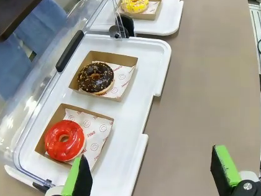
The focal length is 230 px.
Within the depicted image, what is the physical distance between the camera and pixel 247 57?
563mm

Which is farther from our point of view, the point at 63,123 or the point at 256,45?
the point at 256,45

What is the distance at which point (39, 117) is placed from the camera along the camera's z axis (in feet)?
1.75

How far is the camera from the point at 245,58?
562mm

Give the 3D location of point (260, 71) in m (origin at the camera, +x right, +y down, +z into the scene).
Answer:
(0.454, -0.090, 0.695)

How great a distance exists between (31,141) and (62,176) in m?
0.12

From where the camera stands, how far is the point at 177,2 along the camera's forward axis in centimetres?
72.2

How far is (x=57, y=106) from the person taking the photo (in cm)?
54.5

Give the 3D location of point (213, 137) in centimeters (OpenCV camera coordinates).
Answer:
(17.9, 8.5, 45.6)

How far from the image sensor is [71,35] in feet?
1.33

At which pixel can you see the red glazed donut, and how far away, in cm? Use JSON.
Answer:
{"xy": [64, 140], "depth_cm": 47.6}

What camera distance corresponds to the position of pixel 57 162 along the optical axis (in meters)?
0.45

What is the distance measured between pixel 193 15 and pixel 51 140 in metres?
0.57

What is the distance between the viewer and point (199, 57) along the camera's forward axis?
58.4cm

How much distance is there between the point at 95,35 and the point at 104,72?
161 mm

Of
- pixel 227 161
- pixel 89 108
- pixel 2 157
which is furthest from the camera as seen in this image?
pixel 89 108

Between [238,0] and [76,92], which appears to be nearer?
[76,92]

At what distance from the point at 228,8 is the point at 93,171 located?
0.67m
